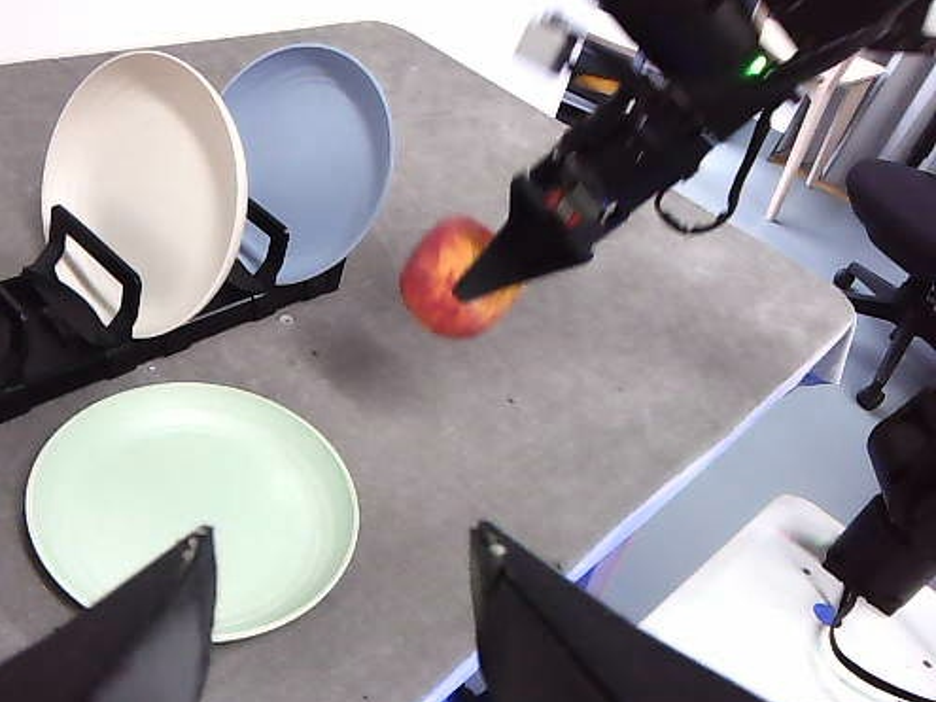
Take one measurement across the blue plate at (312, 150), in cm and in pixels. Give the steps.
Real size ≈ 18.6 cm
Edge pixels: (291, 46), (347, 255)
Size in pixels = sqrt((347 - 291)^2 + (255 - 46)^2) = 216 px
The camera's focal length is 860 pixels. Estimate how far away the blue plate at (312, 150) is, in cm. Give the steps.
Depth = focal length * real size / size in pixels = 860 * 18.6 / 216 = 74.1 cm
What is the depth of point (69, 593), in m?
0.460
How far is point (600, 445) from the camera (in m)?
0.685
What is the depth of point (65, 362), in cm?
60.4
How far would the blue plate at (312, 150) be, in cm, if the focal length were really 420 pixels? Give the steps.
Depth = focal length * real size / size in pixels = 420 * 18.6 / 216 = 36.2 cm
